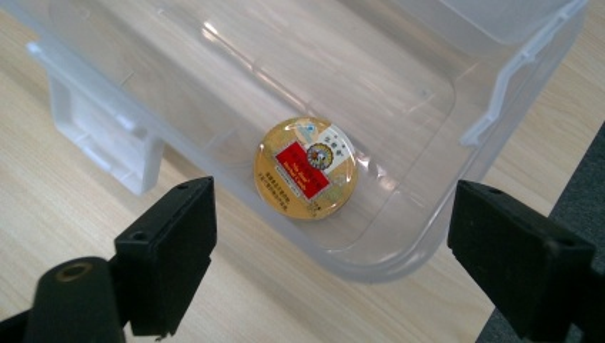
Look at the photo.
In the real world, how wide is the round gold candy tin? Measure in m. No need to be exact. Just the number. 0.07
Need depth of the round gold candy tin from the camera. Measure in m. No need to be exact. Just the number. 0.21
